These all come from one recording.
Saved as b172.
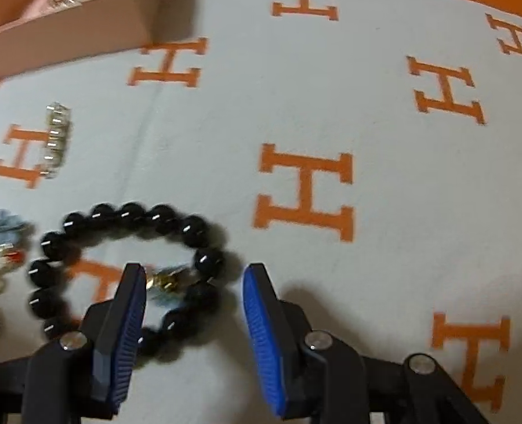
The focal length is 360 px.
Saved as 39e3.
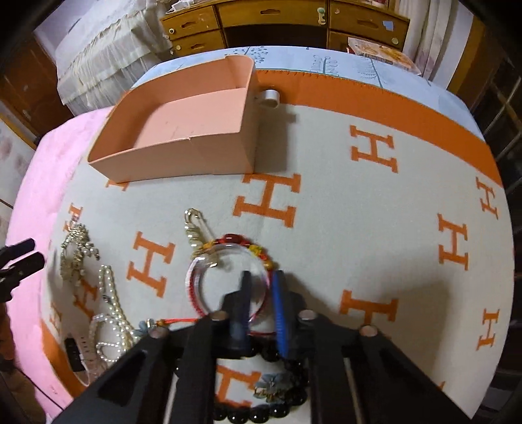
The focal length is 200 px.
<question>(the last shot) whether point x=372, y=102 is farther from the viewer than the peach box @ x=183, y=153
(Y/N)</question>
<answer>Y</answer>
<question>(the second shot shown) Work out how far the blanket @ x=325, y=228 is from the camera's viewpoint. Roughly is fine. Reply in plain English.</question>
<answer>Looking through the camera, the blanket @ x=325, y=228 is about 14 cm away.</answer>
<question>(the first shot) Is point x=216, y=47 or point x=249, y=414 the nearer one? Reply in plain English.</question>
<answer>Weighing point x=216, y=47 against point x=249, y=414 for camera distance, the nearer is point x=249, y=414.</answer>
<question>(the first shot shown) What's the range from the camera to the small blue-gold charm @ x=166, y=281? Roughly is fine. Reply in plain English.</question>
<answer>Along the camera's viewing axis, the small blue-gold charm @ x=166, y=281 is 15 cm out.</answer>
